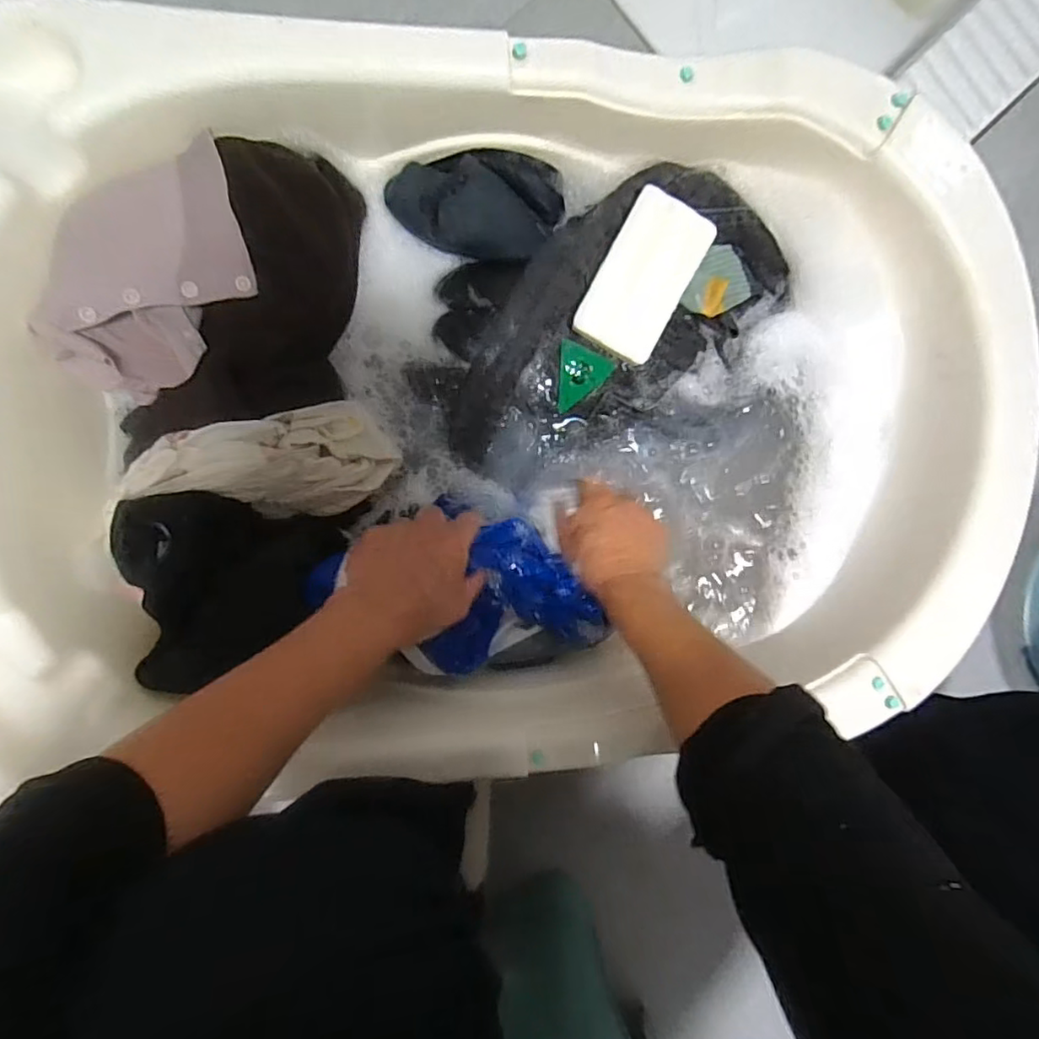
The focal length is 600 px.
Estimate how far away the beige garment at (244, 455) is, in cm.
45.2
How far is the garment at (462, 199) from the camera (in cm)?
46.9
